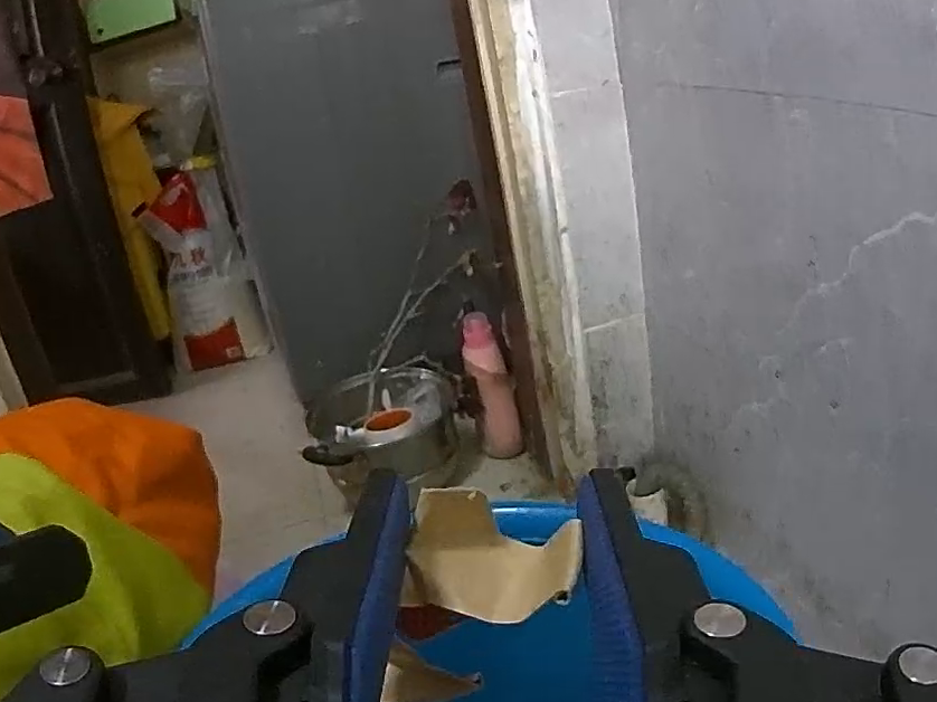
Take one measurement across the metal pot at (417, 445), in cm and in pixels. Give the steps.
Real size ~ 22.9 cm
Opposite edges: (310, 445), (454, 422)
Size in the image = sqrt((454 - 310)**2 + (445 - 422)**2) = 146 px
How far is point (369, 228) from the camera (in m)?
1.128
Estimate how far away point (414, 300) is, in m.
1.164
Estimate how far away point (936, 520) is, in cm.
43.9
